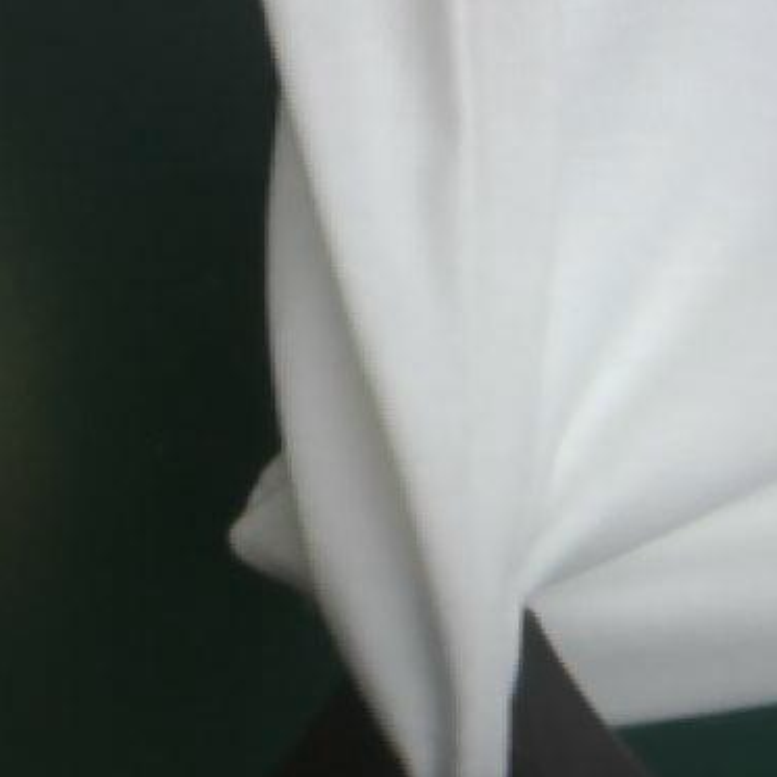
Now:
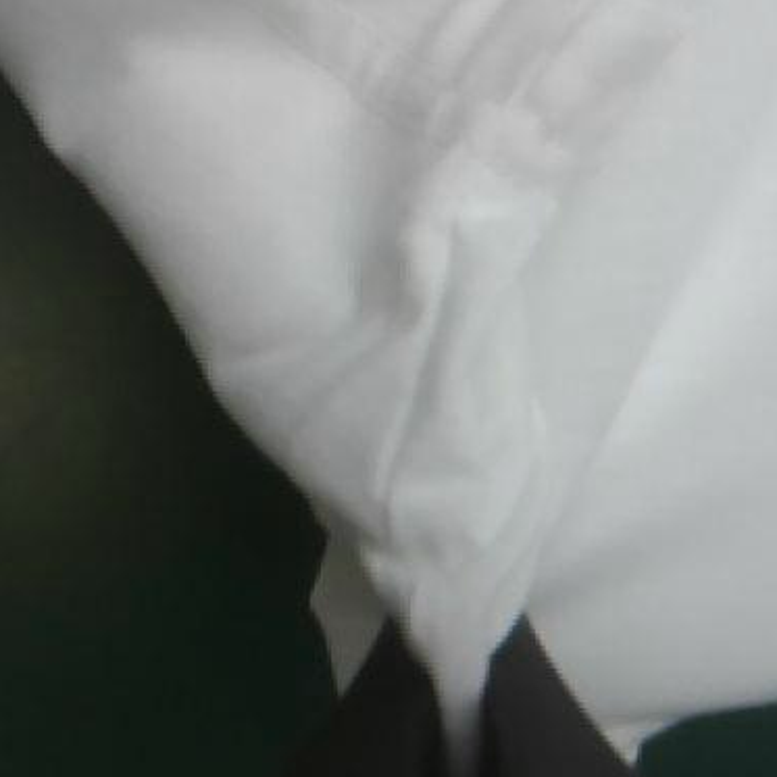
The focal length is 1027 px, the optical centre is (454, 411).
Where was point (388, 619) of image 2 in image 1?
on the gripper
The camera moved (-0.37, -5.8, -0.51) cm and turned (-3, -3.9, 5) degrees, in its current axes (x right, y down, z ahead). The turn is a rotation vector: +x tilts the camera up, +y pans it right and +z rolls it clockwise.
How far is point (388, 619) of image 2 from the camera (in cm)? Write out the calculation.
In image 1: it moves with the camera, so can't triangulate
Depth by eye ~ 11.1 cm
